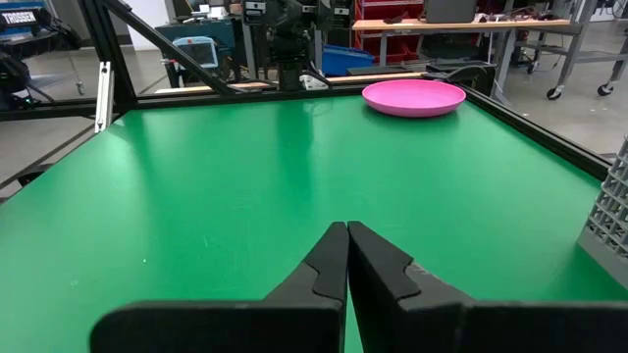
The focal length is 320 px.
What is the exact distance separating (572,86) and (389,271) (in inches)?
174.27

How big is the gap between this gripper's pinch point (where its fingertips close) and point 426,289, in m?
0.049

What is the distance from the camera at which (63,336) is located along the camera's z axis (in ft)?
0.737

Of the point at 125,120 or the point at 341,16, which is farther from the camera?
the point at 125,120

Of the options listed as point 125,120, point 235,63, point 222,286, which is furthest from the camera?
point 235,63

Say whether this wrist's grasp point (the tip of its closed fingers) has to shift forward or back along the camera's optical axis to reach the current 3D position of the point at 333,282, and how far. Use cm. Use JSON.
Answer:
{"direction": "back", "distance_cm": 4.6}

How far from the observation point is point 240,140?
20.58 inches

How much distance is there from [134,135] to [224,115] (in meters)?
0.167

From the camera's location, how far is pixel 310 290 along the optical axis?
0.198ft

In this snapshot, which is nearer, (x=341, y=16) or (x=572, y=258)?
(x=572, y=258)

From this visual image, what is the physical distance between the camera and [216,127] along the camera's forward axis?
22.92 inches

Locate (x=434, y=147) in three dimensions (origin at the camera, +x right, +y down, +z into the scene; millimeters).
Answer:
(176, -45, 471)

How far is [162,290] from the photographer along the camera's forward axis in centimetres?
25.8

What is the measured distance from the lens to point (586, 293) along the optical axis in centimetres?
23.8

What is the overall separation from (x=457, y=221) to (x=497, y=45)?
136.37 inches

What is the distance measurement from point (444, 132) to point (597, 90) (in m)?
3.882

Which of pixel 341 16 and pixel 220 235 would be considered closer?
pixel 220 235

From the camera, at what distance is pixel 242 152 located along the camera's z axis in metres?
0.484

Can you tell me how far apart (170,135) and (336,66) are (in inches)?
109.59

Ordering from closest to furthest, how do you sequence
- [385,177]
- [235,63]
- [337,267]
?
[337,267] → [385,177] → [235,63]

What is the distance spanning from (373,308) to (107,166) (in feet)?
1.653

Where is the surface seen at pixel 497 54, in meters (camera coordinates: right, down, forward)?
(1.774, -1.209, 3.081)

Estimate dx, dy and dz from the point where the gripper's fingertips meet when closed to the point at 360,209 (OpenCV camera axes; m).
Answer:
(0.038, 0.016, 0.236)

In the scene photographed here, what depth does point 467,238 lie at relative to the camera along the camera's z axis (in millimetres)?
298

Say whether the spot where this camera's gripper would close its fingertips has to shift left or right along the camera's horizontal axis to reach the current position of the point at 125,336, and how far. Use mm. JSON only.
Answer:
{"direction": "left", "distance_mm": 32}

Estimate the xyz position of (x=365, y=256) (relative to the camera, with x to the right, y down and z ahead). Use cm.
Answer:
(1.2, 2.0, 7.9)

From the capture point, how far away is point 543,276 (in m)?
0.255
